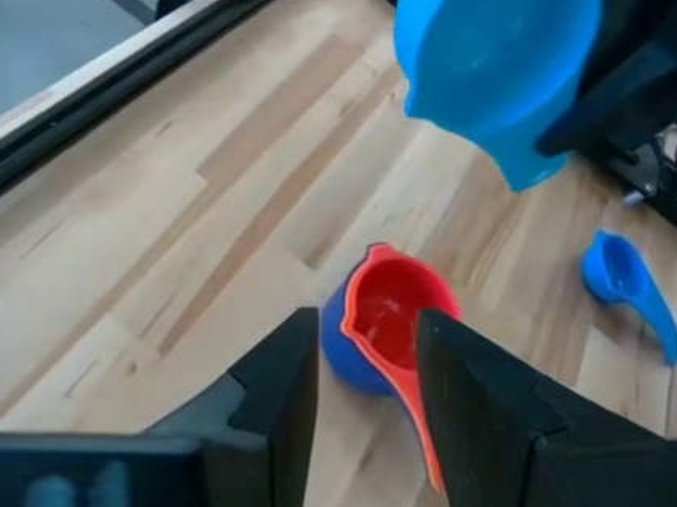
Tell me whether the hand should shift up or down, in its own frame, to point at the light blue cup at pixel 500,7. up
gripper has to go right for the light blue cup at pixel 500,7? yes
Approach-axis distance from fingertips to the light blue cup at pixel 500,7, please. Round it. 10 cm
